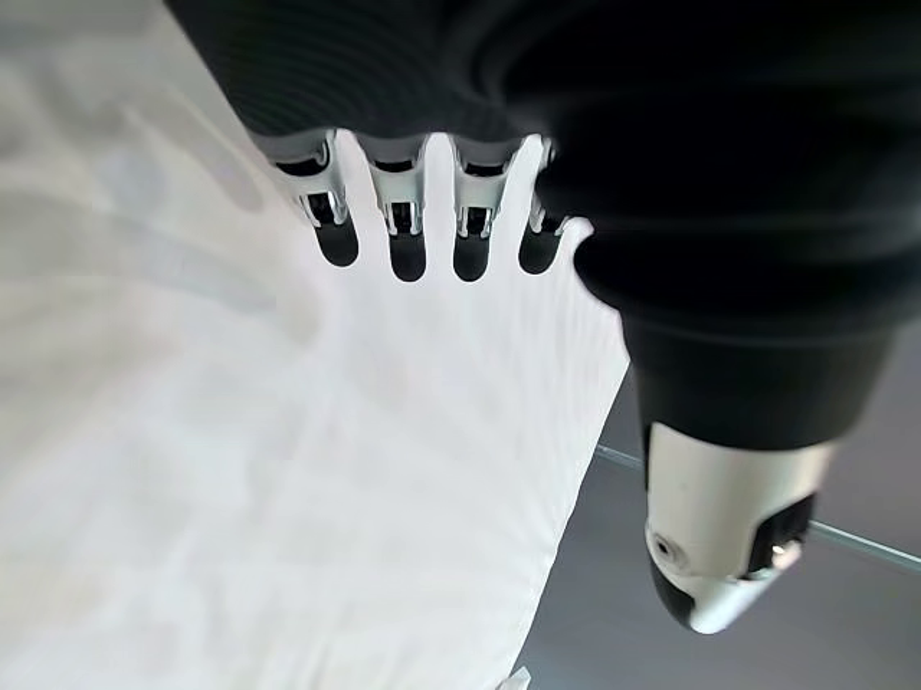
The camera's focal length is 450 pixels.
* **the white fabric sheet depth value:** 22.3 cm
